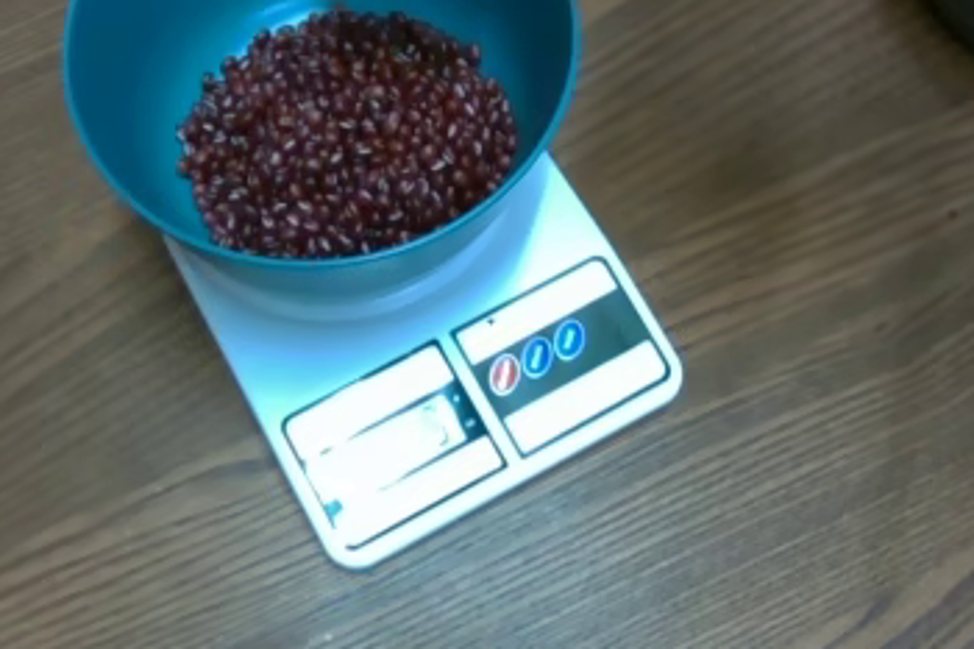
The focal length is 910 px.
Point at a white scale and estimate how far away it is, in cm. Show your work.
Position in the image: (432, 385)
Opposite edges: (253, 413), (599, 234)
Apparent size = √((599 - 253)² + (413 - 234)²) = 390 px
Physical size ≈ 15.2 cm
Distance = focal length × physical size / apparent size = 910 × 15.2 / 390 = 35.5 cm
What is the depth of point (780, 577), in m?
0.339
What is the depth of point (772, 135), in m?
0.393
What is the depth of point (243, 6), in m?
0.355
